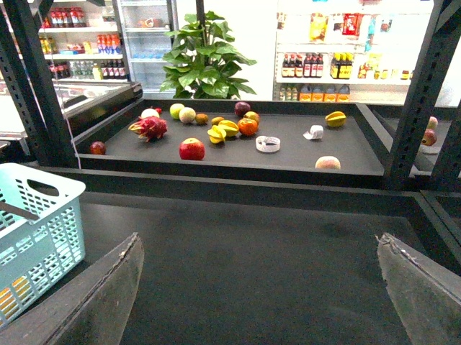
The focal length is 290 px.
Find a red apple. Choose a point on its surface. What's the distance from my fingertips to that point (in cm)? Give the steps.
Where the fingertips would meet: pixel (253, 240), depth ≈ 10.0 cm
Red apple: pixel (191, 147), depth ≈ 105.4 cm
Ahead = object depth - fingertip depth = 105.4 - 10.0 = 95.4 cm
Right of the fingertips ≈ -15.4 cm
Down from the fingertips ≈ -12.6 cm
Distance = sqrt(ahead^2 + right^2 + down^2) = sqrt(95.4^2 + (-15.4)^2 + (-12.6)^2) = 97.5 cm
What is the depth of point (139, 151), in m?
1.169
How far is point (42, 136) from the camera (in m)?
0.911
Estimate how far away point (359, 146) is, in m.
1.160
